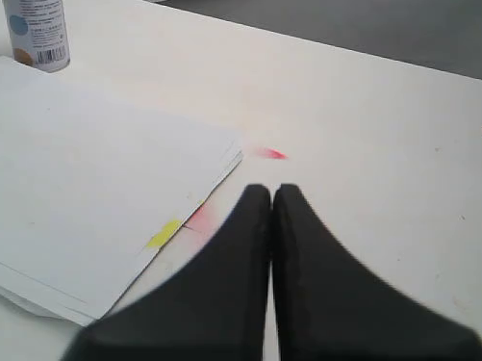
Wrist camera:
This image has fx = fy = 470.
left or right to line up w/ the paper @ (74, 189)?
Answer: Left.
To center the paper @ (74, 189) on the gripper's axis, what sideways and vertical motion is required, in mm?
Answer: Left by 157 millimetres; down by 127 millimetres.
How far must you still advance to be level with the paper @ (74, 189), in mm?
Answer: 252 millimetres.
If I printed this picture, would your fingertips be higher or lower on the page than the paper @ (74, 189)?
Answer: Lower.
